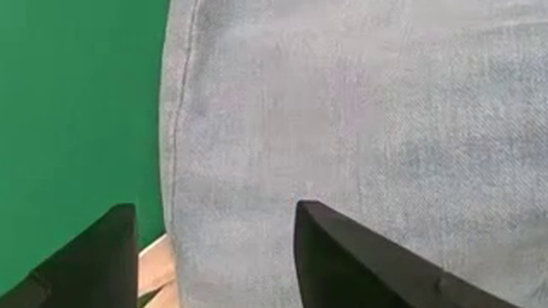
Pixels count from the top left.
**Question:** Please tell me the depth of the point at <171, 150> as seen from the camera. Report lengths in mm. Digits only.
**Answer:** 280

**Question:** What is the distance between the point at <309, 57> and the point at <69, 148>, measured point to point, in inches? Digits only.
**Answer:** 5.2

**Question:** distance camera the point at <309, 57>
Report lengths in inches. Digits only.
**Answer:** 11.4

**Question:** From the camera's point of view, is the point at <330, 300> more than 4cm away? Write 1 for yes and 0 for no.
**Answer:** 1

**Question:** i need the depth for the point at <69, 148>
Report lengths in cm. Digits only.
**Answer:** 27.9

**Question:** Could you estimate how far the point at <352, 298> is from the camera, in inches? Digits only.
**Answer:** 3.3

